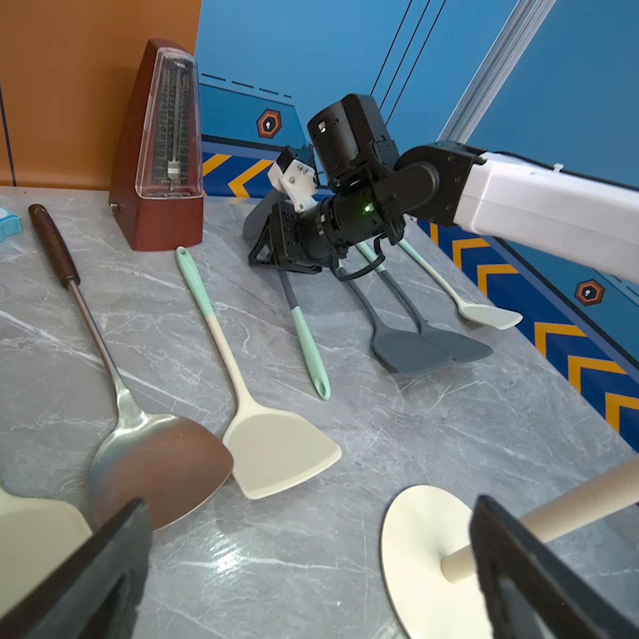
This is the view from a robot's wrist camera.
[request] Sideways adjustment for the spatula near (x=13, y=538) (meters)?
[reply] 0.186 m left to line up with the spatula near (x=13, y=538).
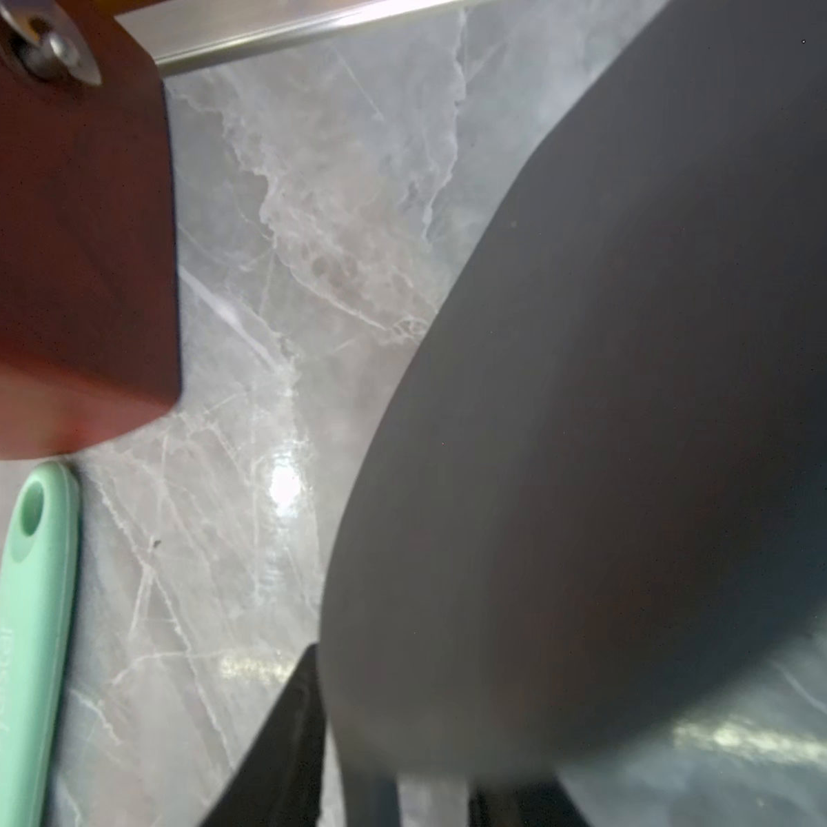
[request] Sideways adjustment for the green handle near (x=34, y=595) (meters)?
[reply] 0.092 m left to line up with the green handle near (x=34, y=595).
